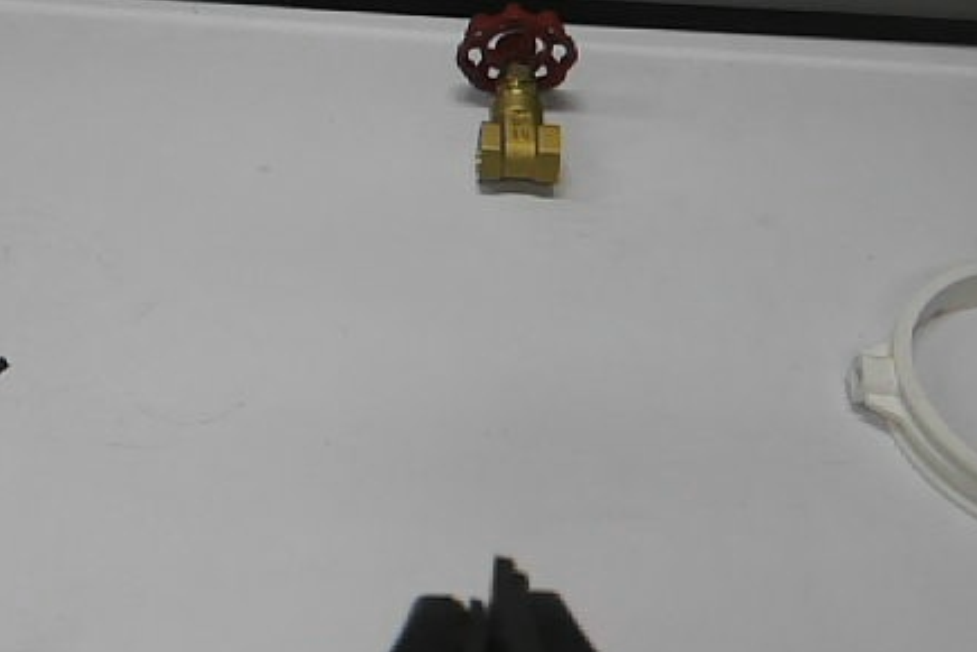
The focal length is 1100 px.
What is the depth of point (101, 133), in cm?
46.9
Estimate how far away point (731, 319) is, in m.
0.431
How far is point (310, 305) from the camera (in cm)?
41.9
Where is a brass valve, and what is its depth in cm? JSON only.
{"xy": [518, 50], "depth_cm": 47.7}
